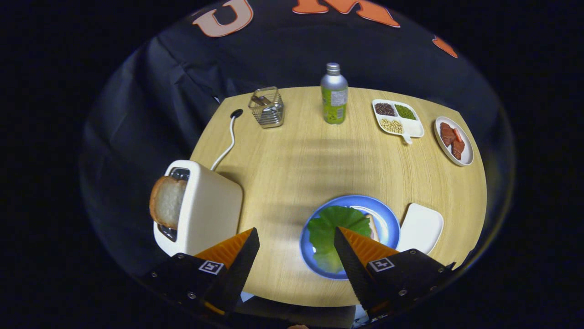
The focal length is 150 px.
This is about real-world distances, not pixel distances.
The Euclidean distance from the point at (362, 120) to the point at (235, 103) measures 52 centimeters.
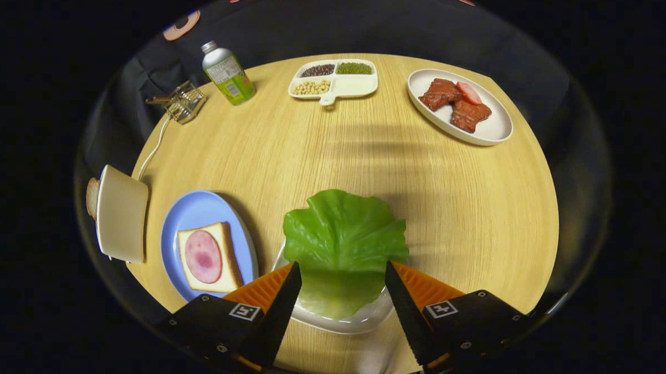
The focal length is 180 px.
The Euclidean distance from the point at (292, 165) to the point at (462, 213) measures 22 centimeters.
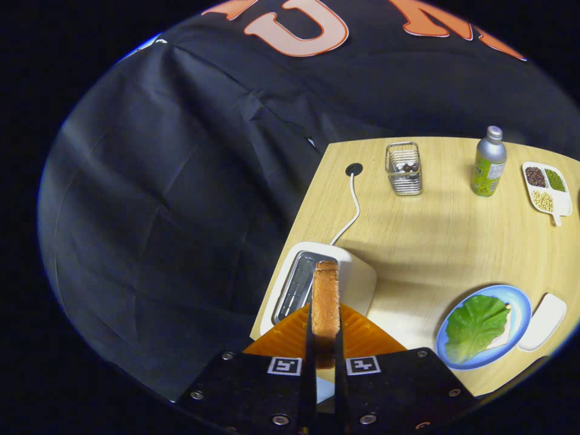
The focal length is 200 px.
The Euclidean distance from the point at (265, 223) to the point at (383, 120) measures 71 centimeters.
